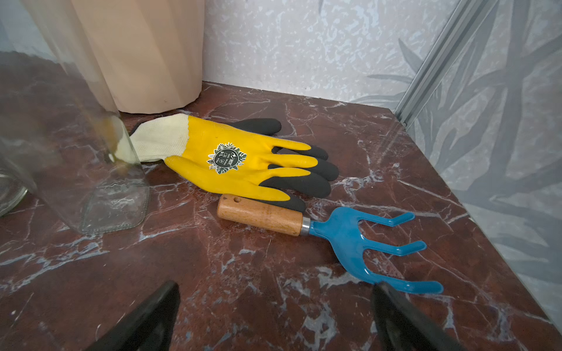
Which of these two is further from the camera: the ribbed beige pot at (x=136, y=55), the rake at (x=350, y=237)?

The farther one is the ribbed beige pot.

Which of these two is further from the camera: the spot at (x=411, y=270), the spot at (x=376, y=68)?

The farther one is the spot at (x=376, y=68).

Which of these two is further from the camera: the spot at (x=303, y=36), the glove at (x=243, y=158)?

The farther one is the spot at (x=303, y=36).

Which of these two is further from the camera: the spot at (x=224, y=100), the spot at (x=230, y=165)?

The farther one is the spot at (x=224, y=100).

